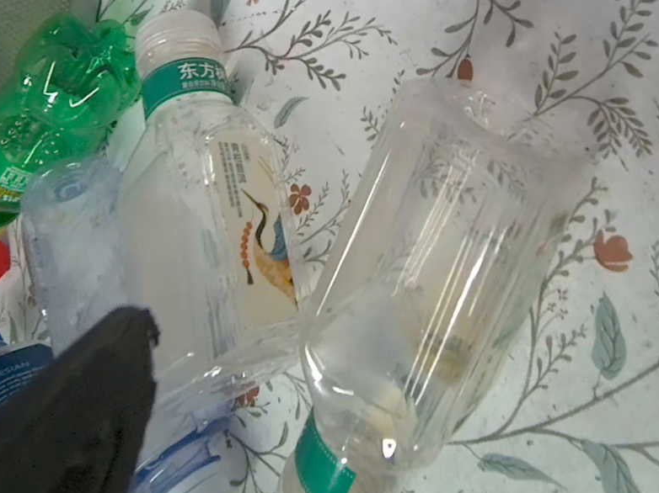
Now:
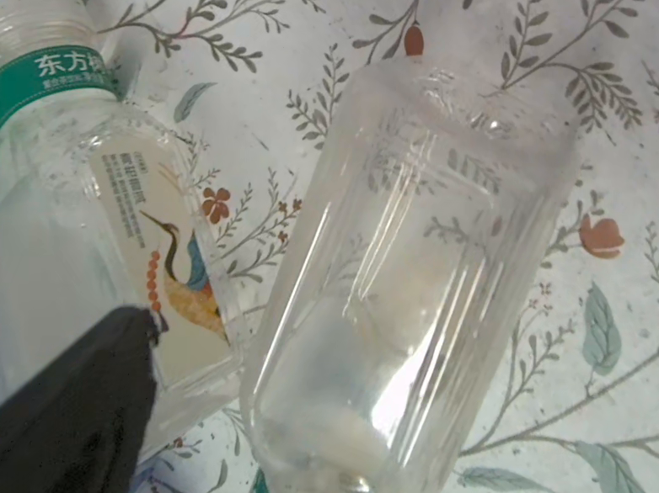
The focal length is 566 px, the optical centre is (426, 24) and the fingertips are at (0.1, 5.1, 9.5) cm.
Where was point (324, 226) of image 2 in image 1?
[368, 214]
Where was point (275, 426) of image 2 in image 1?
[328, 388]
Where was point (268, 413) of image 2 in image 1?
[322, 378]
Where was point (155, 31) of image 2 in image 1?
[266, 53]
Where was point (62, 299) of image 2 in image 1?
[178, 259]
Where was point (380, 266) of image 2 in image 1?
[424, 261]
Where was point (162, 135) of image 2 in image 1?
[263, 137]
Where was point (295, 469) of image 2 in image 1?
[341, 425]
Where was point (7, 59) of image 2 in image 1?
[158, 64]
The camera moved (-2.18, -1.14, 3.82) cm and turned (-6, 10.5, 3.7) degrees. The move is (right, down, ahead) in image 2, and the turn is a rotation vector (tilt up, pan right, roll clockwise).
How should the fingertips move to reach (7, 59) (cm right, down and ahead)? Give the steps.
Match in image 1: (158, 64)
Lens distortion: small
Corrected for the turn = (158, 64) rotated by (6, -10.5, -3.7) degrees = (20, 28)
Shift in y = 28 - 59 = -31 px
Pixels from centre = 28 - 24 = 4 px
Depth = (focal length · move down - pixels from centre · move ahead) / shift = (566 · (-1.14) - 4 · 3.82) / (-31) = (-645.24 - 15.28) / (-31) = -660.52 / (-31) = 21.3 cm
Right of the camera = (x - centre x) · depth / focal length = (7 - 426) · 21.3 / 566 = -15.8 cm
Down from the camera = (y - centre y) · depth / focal length = (59 - 24) · 21.3 / 566 = 1.3 cm
Offset = (right, down, depth) - fingertips = (-15.8, 1.3, 21.3) - (0.1, 5.1, 9.5) = (-15.9, -3.8, 11.8) cm
Would the fingertips close on that exact spot? no
